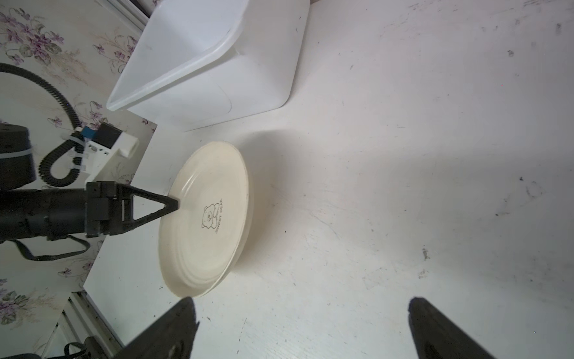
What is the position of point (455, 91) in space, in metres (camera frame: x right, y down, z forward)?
(0.194, -0.094, 0.242)

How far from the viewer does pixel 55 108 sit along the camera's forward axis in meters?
0.593

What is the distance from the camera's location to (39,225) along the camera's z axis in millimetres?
290

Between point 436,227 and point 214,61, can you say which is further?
point 214,61

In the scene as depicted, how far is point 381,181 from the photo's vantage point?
25.3cm

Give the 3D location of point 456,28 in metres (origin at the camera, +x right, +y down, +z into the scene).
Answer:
(0.215, -0.178, 0.269)

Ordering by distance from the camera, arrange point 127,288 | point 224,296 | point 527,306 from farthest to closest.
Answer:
point 127,288 > point 224,296 > point 527,306

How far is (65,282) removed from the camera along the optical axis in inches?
24.27

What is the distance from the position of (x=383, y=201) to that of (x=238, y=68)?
26.1 cm

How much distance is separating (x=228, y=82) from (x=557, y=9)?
1.299ft

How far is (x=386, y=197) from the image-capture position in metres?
0.244

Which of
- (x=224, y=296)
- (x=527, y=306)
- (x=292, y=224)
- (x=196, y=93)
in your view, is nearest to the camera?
(x=527, y=306)

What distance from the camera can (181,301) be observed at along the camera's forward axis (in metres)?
0.091

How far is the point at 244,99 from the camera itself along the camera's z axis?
1.272 feet

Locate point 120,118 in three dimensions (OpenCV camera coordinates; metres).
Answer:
(-0.503, -0.171, 0.695)

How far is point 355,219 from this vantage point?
0.254 meters

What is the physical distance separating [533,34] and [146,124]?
89.2cm

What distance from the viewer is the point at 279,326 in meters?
0.258

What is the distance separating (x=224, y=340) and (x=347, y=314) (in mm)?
177

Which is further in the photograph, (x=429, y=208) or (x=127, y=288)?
(x=127, y=288)

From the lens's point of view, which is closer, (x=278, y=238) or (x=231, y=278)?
(x=278, y=238)

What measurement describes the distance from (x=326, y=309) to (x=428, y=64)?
306mm

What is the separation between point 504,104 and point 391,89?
119 mm
